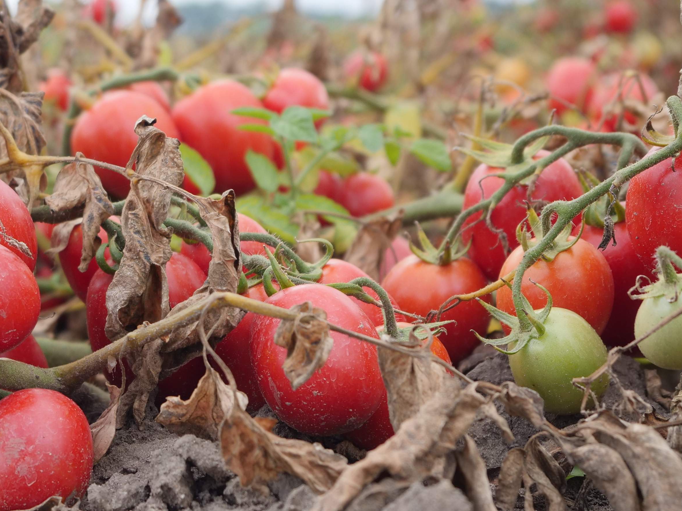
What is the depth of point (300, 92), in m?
0.82
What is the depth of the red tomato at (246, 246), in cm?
57.4
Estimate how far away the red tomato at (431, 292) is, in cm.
59.4
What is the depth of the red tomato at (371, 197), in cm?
79.4
